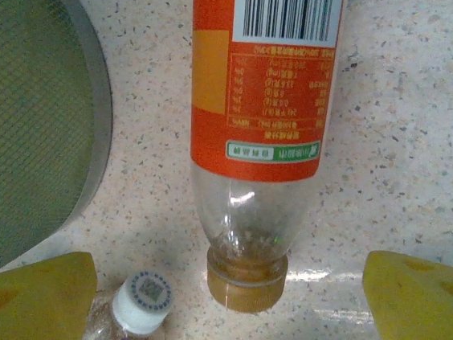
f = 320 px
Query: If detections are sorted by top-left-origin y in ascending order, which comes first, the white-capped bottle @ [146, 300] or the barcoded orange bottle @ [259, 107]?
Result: The barcoded orange bottle.
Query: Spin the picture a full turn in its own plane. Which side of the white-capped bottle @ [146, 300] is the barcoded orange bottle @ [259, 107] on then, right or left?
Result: Right.
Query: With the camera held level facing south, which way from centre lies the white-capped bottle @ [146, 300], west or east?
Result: East.
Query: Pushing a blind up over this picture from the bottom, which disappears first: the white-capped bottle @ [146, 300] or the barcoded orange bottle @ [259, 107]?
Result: The white-capped bottle.
